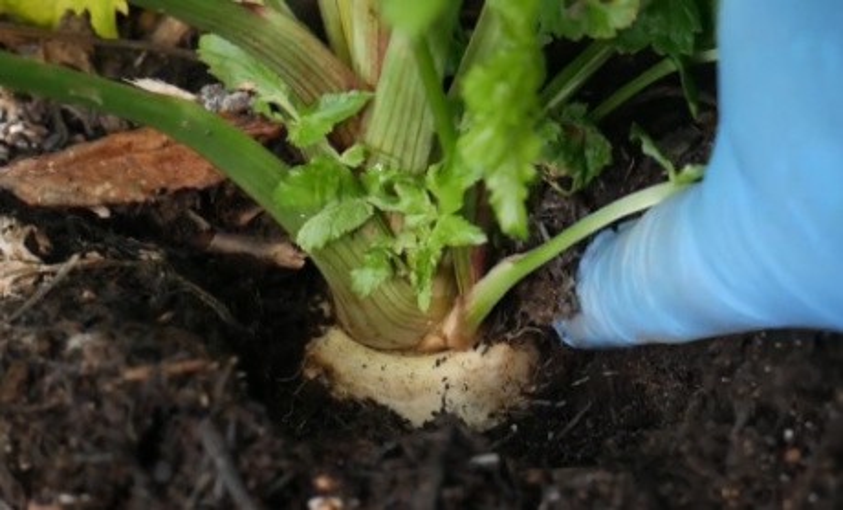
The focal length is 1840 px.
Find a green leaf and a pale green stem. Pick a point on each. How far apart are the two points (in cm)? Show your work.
Green leaf: pixel (248, 76), depth ~ 33.7 cm
Pale green stem: pixel (554, 250), depth ~ 33.1 cm
Offset across the image ~ 6.4 cm
Depth offset = 33.7 - 33.1 = 0.6 cm
Total distance = sqrt(offset across the image**2 + depth offset**2) = sqrt(6.4**2 + 0.6**2) = 6.4 cm
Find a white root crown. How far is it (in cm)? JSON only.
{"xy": [426, 378], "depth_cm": 36.4}
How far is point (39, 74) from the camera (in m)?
0.313
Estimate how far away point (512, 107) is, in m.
0.278
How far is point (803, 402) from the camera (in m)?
0.295
